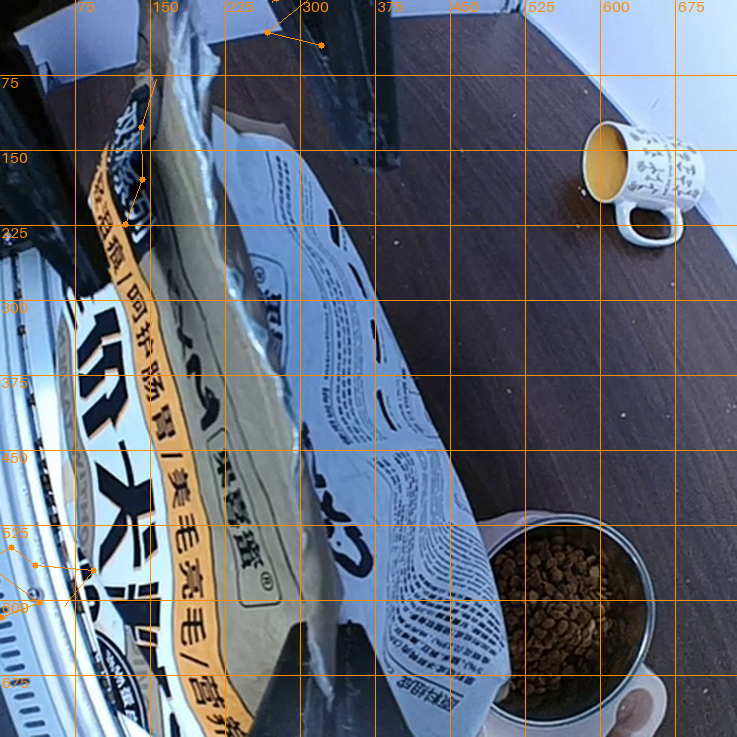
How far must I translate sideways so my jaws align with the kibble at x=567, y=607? right by 150 millimetres
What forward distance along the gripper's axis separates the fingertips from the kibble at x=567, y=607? around 129 millimetres
